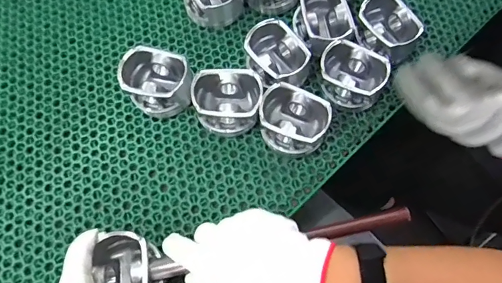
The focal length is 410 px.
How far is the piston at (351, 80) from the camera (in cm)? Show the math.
Opposite edges: (355, 43), (355, 112)
Physical span ≈ 8.0 cm
Span in the image = 112 − 43 = 69 px
Distance from the camera = focal length × physical span ÷ span in the image = 410 × 8.0 ÷ 69 = 47.5 cm
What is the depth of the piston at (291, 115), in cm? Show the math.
Opposite edges: (259, 118), (332, 118)
Physical span ≈ 8.2 cm
Span in the image = 332 − 259 = 73 px
Distance from the camera = focal length × physical span ÷ span in the image = 410 × 8.2 ÷ 73 = 46.1 cm
